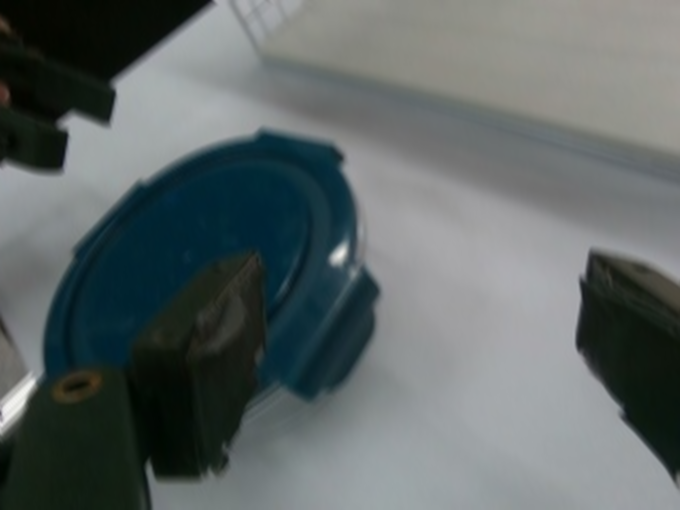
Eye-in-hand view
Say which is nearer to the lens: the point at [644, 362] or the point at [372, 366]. the point at [644, 362]
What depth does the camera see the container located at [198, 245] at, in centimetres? roughly 20.8cm
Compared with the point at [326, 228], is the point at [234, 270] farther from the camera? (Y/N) N
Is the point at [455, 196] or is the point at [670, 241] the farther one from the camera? the point at [455, 196]
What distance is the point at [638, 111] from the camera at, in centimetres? roughly 22.6cm
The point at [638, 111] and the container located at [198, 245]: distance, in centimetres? roughly 22.8cm
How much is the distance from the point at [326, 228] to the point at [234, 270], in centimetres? roughly 9.2cm
